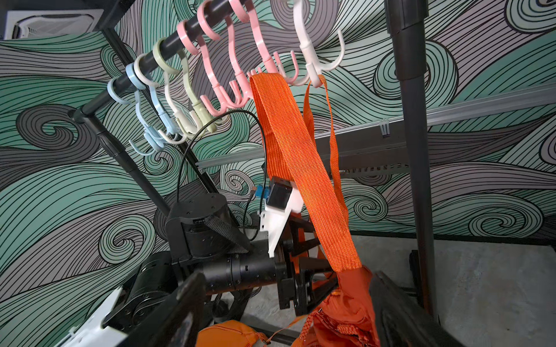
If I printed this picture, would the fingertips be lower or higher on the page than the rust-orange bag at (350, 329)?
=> Higher.
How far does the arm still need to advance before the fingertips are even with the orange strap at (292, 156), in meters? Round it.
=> 0.13 m.
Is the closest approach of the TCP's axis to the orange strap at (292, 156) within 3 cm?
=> Yes.
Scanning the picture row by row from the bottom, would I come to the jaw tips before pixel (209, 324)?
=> No.
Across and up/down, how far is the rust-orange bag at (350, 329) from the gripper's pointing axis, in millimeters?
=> Right by 103 mm, down by 252 mm.
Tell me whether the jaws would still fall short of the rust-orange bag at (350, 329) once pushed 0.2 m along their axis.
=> No.
